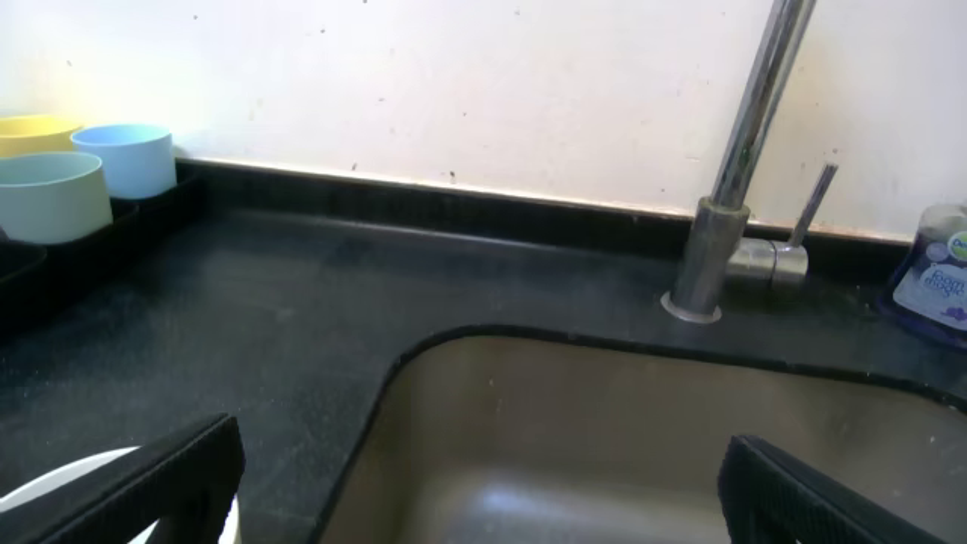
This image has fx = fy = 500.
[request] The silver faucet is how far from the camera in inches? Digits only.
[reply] 14.5
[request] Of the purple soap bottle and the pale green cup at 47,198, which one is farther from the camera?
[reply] purple soap bottle
